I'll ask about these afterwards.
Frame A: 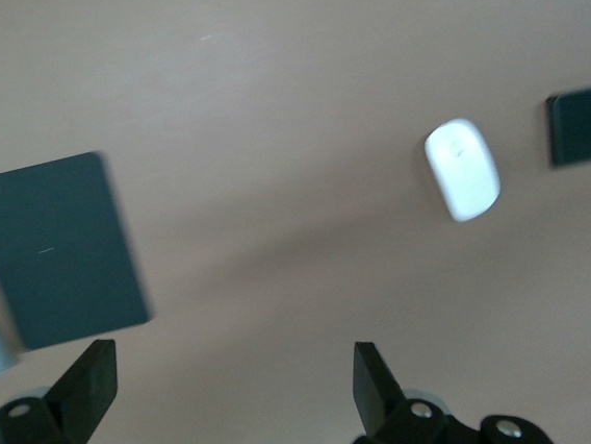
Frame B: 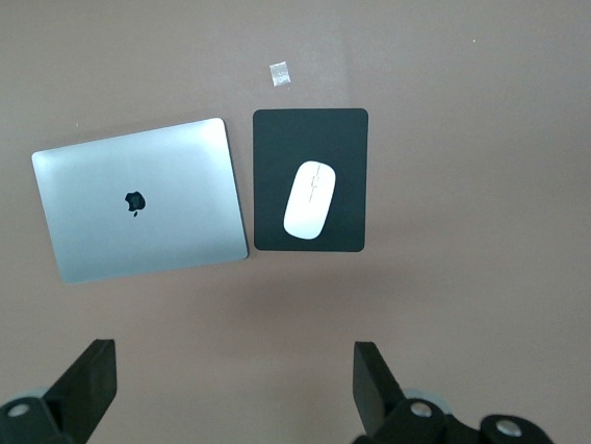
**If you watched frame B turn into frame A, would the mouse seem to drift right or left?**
Right

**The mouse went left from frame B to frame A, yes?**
No

